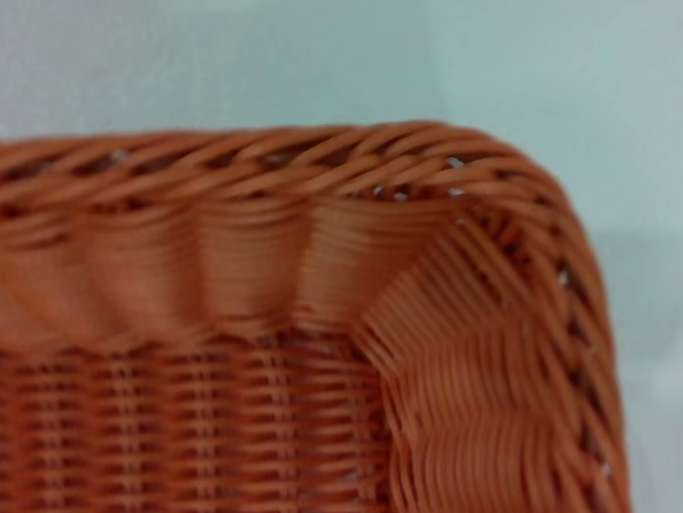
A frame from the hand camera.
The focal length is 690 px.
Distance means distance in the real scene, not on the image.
If I drew a straight line from the spot at [88, 359] to the spot at [316, 121], how long would it be? Use a full sentence.
A string stretched from the spot at [88, 359] to the spot at [316, 121] would measure 11.6 cm.
Given 10 cm, is the spot at [383, 475] nearer the camera than that? True or false?
False
Compared with the spot at [515, 127], is the spot at [88, 359] closer to the camera? True or false?
True
Are the camera and the spot at [316, 121] more than 60 cm apart? True or false?
False
what depth is the spot at [227, 119] at
Use a full sentence.
The estimated depth of the spot at [227, 119] from the camera is 25.5 cm.
Along the viewing direction, how far away is the spot at [503, 119]? Use a full sentence.
In camera coordinates, the spot at [503, 119] has a depth of 27.3 cm.
how far between the spot at [227, 119] and the spot at [515, 127]
Use a full sentence.
The straight-line distance between the spot at [227, 119] and the spot at [515, 127] is 11.2 cm.
